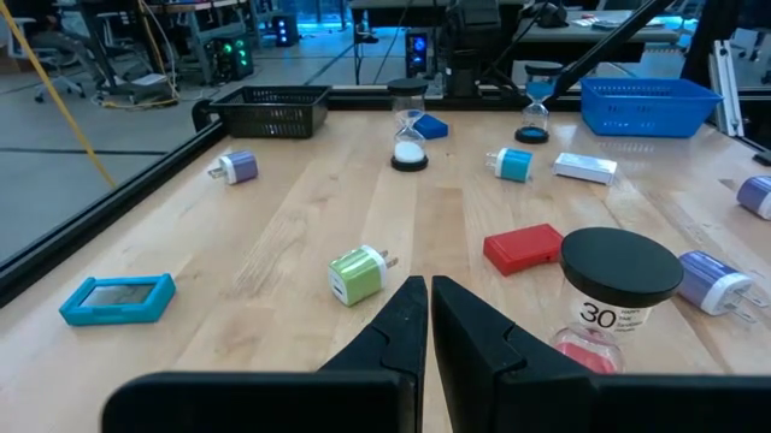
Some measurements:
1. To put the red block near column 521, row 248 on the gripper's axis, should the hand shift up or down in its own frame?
down
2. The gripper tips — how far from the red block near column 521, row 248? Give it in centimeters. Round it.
22 centimeters
